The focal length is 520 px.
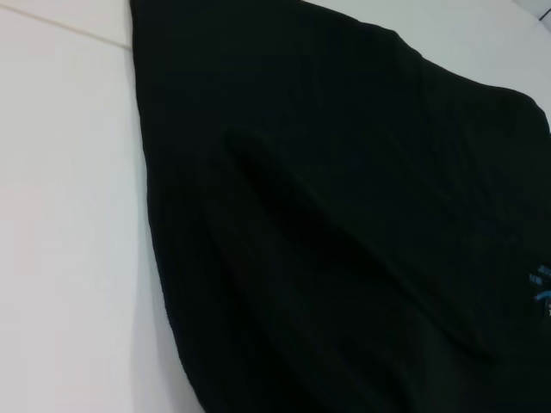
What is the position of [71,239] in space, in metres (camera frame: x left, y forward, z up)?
(0.080, 0.212, -0.012)

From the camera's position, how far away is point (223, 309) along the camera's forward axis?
22.2cm

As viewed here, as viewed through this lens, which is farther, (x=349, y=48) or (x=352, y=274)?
(x=349, y=48)

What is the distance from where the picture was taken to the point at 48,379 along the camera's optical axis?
176 mm

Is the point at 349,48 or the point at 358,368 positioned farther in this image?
the point at 349,48

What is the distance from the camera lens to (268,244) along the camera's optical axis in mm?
258

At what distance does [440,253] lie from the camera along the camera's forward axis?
351 millimetres

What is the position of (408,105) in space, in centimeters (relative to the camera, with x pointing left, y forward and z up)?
(-12.0, 45.5, 9.0)

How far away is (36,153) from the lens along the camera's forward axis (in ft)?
0.75

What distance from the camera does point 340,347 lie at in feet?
0.80

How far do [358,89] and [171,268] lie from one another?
0.26m

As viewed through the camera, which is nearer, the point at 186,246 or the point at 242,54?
the point at 186,246

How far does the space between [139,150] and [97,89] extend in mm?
41

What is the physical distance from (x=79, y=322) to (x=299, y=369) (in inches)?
3.46

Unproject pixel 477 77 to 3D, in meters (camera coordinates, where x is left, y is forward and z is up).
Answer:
(-0.244, 0.622, 0.155)

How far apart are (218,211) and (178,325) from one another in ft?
0.20

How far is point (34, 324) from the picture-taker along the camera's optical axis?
18.4 cm

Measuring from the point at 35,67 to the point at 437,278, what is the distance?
0.26 m

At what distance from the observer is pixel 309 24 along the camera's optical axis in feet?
1.47

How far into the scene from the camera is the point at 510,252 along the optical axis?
1.320ft

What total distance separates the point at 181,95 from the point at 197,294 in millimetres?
131

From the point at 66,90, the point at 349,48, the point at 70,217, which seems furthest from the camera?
the point at 349,48

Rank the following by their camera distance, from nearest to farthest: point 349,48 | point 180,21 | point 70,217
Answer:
point 70,217, point 180,21, point 349,48
